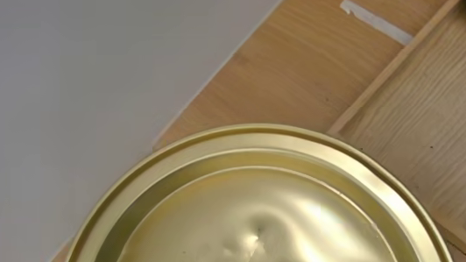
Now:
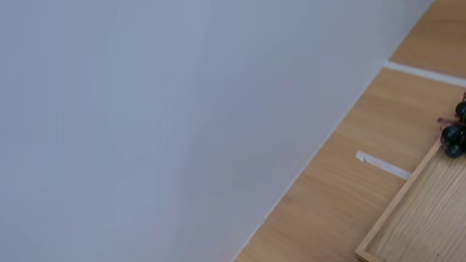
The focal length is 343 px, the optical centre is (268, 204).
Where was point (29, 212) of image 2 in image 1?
out of view
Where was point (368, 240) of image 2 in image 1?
[344, 120]
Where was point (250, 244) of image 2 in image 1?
[184, 116]
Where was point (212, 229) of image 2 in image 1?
[125, 82]
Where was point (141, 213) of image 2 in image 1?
out of view
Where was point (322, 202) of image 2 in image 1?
[287, 67]
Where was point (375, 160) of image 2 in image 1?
[366, 14]
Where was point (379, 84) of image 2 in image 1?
out of view
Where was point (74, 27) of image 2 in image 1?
out of view
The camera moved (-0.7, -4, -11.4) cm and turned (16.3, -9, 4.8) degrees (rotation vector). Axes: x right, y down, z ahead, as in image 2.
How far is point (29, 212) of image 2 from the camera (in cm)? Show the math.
In image 1: out of view, so can't triangulate
Depth by eye: about 26.8 cm
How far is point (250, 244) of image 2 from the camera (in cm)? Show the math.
In image 1: (184, 116)
Lens distortion: small
Corrected for the turn = (184, 116) rotated by (-16.3, 9, -4.8) degrees = (239, 221)
Parallax in y = 221 - 244 = -23 px
Pixels from centre = 221 - 204 = 17 px
Depth = (focal length * move down - pixels from centre * move ahead) / parallax = (343 * (-4) - 17 * (-11.4)) / (-23) = (-1372 - (-193.8)) / (-23) = -1178.2 / (-23) = 51.2 cm
